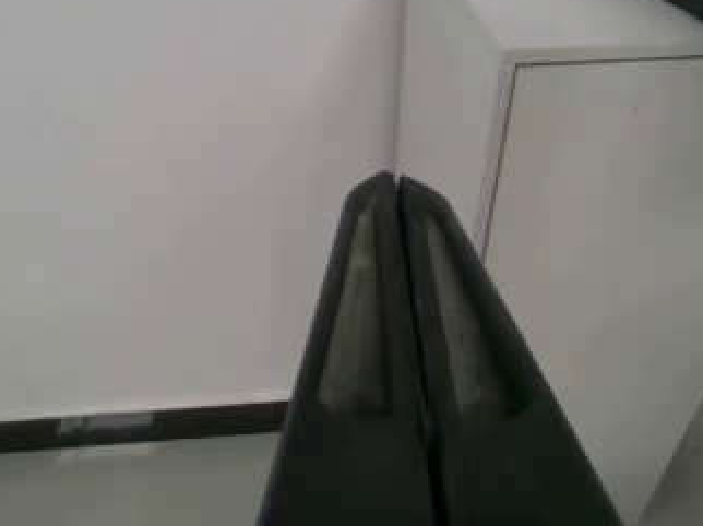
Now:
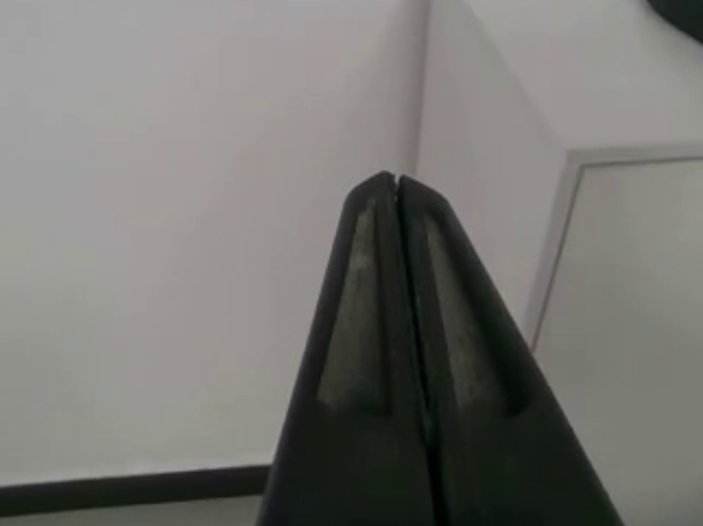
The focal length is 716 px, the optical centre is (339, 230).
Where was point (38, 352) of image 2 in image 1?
[59, 286]
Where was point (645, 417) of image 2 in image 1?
[590, 309]
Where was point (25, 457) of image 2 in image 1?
[45, 390]
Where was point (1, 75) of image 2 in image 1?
[33, 24]
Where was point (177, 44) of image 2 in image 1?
out of view
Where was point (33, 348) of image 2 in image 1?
[55, 282]
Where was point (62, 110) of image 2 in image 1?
[86, 56]
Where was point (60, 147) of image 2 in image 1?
[83, 90]
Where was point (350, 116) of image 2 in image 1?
[338, 64]
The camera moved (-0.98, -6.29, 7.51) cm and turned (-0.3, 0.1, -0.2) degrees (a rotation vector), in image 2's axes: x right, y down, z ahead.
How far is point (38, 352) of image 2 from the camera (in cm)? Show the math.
In image 1: (59, 286)
Lens distortion: small
Corrected for the turn = (59, 286) rotated by (0.3, -0.1, 0.2) degrees = (57, 281)
Parallax in y = 281 - 352 = -71 px
Pixels from centre = 281 - 230 = 51 px
Depth = (focal length * move down - pixels from centre * move ahead) / parallax = (716 * (-6.29) - 51 * 7.51) / (-71) = (-4503.64 - 383.01) / (-71) = -4886.65 / (-71) = 68.8 cm
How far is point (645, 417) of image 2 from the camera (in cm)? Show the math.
In image 1: (590, 309)
Lens distortion: small
Corrected for the turn = (590, 309) rotated by (0.3, -0.1, 0.2) degrees = (588, 306)
Parallax in y = 306 - 417 = -111 px
Pixels from centre = 306 - 230 = 76 px
Depth = (focal length * move down - pixels from centre * move ahead) / parallax = (716 * (-6.29) - 76 * 7.51) / (-111) = (-4503.64 - 570.76) / (-111) = -5074.4 / (-111) = 45.7 cm
